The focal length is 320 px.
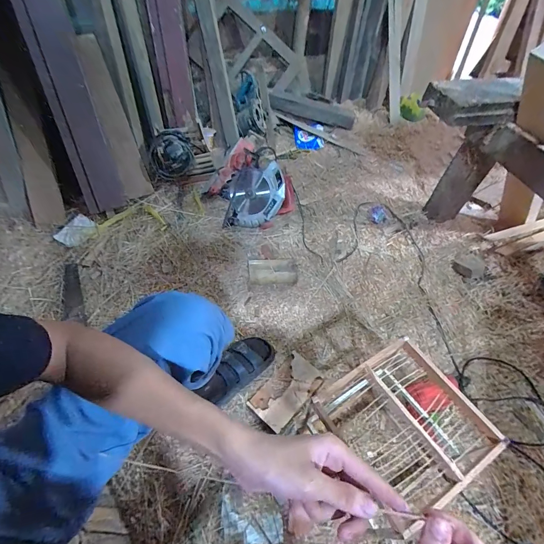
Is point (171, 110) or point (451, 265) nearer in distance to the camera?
point (451, 265)

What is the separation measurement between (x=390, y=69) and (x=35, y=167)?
5.619 feet

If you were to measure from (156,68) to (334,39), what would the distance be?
0.898 meters

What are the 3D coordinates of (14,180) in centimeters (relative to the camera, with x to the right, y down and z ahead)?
(-91.6, -32.6, 113.5)

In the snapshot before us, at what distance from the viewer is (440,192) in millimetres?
1194

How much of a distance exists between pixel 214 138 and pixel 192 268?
0.789 m

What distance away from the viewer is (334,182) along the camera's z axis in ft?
4.592

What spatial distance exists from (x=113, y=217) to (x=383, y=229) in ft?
3.354

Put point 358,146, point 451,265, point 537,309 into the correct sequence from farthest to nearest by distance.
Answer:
point 358,146 → point 451,265 → point 537,309

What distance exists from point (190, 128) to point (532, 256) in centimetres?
138.2

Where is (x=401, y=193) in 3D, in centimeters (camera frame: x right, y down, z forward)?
(57.8, -35.2, 142.4)

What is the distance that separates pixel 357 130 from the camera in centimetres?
163.9

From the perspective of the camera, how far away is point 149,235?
1.159 meters

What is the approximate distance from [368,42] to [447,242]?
1163 mm

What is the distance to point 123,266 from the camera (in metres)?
1.072

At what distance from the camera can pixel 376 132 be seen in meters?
1.629

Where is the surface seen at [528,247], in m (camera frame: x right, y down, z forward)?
(0.835, -0.079, 1.039)

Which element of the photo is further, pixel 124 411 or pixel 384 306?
pixel 384 306

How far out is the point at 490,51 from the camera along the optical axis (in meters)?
2.022

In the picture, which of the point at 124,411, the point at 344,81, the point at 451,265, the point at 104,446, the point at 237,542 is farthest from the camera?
the point at 344,81

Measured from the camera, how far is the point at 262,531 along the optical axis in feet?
2.225

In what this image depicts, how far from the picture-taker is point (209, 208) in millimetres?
1244

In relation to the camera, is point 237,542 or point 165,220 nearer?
point 237,542
